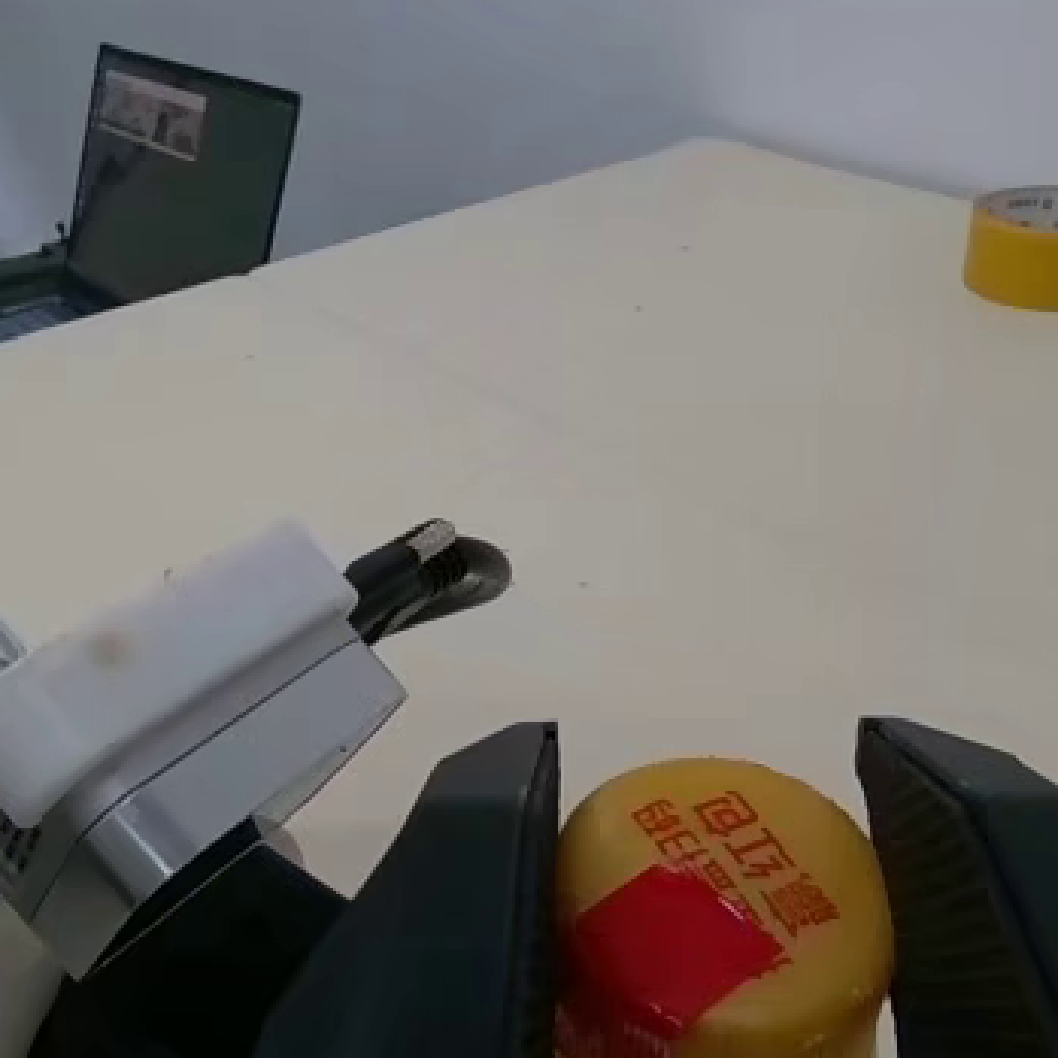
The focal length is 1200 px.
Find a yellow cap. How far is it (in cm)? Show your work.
Location: (726, 910)
Opposite edges: (566, 966), (891, 971)
Apparent span = sqrt((891 - 566)**2 + (971 - 966)**2) = 325 px
Real span ~ 2.3 cm
Distance = focal length * real span / apparent span = 1200 * 2.3 / 325 = 8.5 cm
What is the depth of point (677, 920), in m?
0.083
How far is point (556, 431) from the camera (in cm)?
53.3
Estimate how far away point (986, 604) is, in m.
0.410
